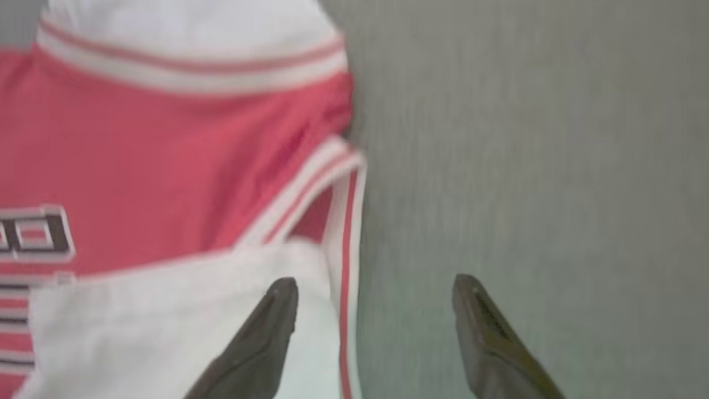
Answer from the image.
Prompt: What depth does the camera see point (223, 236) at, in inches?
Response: 6.9

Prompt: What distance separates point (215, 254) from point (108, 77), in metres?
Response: 0.108

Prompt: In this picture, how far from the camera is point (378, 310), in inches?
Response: 6.9

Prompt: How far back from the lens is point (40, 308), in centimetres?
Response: 15.5

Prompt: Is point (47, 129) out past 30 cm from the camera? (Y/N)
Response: N

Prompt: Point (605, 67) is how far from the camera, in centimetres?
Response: 22.3

